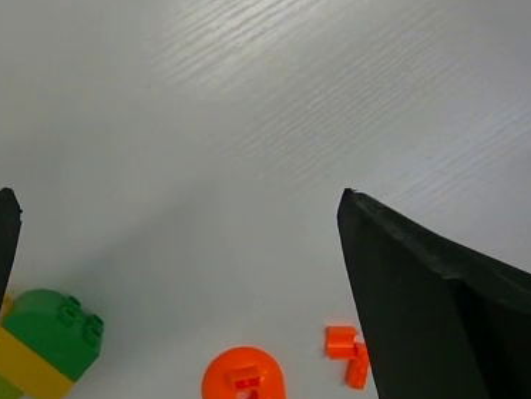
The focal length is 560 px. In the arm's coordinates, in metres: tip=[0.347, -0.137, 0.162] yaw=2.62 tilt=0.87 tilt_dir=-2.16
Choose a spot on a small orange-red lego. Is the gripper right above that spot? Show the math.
Small orange-red lego: at (242, 382)
Spot straight below the gripper: (165, 167)
Error right in the picture ~ 0.041 m
Error up in the picture ~ -0.119 m
Picture right, in the arm's axes = (cos(yaw), sin(yaw)) = (cos(2.62), sin(2.62)) = (-0.867, 0.498)
Picture up, in the arm's axes = (-sin(yaw), cos(yaw)) = (-0.498, -0.867)
Move = error right * picture right + error up * picture up = 0.041 * (-0.867, 0.498) + (-0.119) * (-0.498, -0.867) = (0.024, 0.124) m
Goal = tip + move = (0.347, -0.137) + (0.024, 0.124) = (0.371, -0.013) m
Distance to move = sqrt(0.024**2 + 0.124**2) = 0.126 m
Lined up (within 0.02 m)? 0.126 >= 0.02, so no
